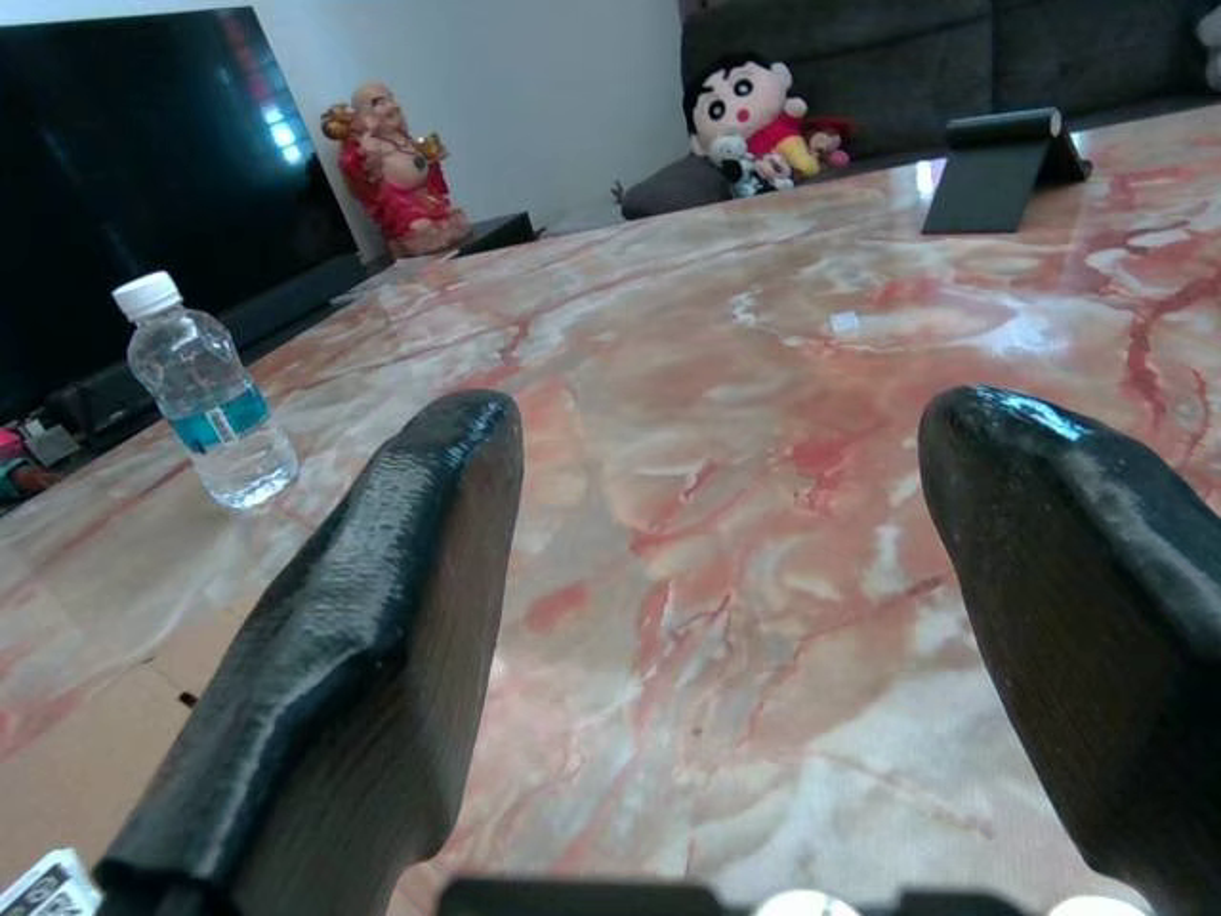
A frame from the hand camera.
Judging from the image, the bottle at x=180, y=352 is about 137 millimetres long.
